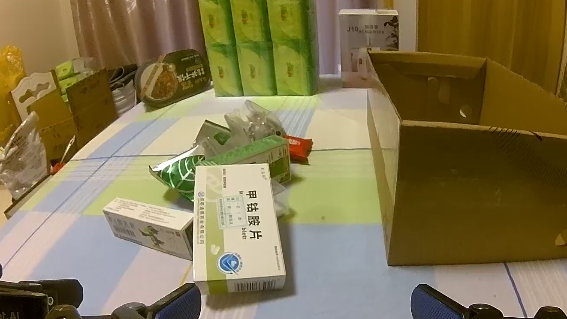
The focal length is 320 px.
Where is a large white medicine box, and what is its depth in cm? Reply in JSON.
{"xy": [239, 228], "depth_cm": 25.7}
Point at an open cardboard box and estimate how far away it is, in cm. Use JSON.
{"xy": [483, 179], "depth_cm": 20.5}
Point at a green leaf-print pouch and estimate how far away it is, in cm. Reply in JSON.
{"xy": [181, 173], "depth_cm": 37.0}
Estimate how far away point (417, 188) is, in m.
0.22
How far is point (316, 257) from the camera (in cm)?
28.6
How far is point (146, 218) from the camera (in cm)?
28.6
